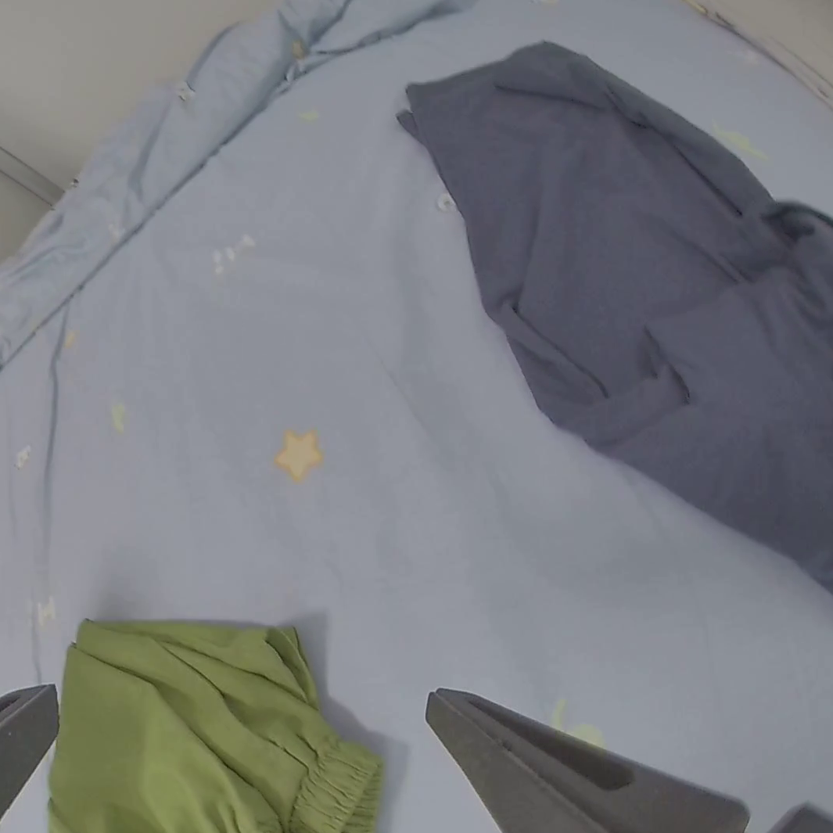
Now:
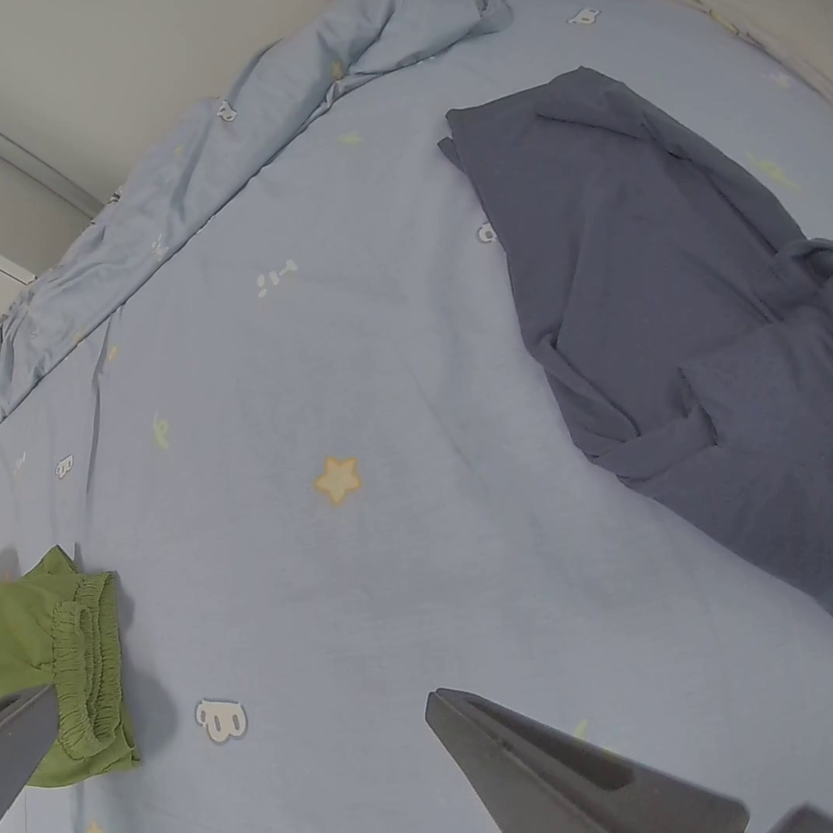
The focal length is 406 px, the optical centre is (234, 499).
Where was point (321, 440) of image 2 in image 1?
[280, 416]
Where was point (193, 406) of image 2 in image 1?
[151, 387]
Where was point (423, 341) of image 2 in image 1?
[382, 311]
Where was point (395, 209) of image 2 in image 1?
[354, 182]
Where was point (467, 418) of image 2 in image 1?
[428, 386]
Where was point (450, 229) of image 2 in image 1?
[409, 200]
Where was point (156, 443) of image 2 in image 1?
[114, 427]
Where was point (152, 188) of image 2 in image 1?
[110, 171]
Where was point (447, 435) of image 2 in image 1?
[408, 404]
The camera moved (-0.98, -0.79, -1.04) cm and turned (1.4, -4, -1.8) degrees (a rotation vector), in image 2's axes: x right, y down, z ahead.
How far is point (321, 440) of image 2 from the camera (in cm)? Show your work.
Same point in image 1: (280, 416)
Lens distortion: small
Without the rotation = (280, 416) rotated by (-1.4, 4, 1.8) degrees = (311, 427)
Disparity in y = 427 - 440 = -13 px
Pixels from centre = 427 - 499 = -72 px
Depth = (focal length * move down - pixels from centre * move ahead) / disparity = (406 * (-0.79) - (-72) * (-1.04)) / (-13) = (-320.74 - 74.88) / (-13) = -395.62 / (-13) = 30.4 cm
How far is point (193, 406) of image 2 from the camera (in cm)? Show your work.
Same point in image 1: (151, 387)
Lens distortion: small
Without the rotation = (151, 387) rotated by (-1.4, 4, 1.8) degrees = (184, 397)
Disparity in x = 184 - 193 = -9 px, too small to triangulate
Depth by eye ~ 41.5 cm
